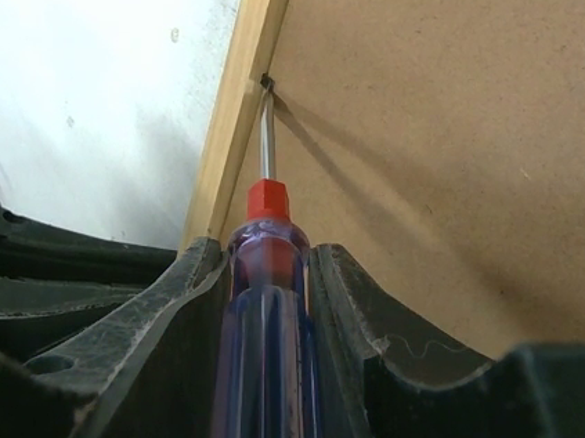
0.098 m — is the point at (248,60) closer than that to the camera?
No

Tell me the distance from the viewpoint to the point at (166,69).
0.276 m

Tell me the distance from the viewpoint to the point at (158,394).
0.070 m

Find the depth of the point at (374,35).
0.184 m

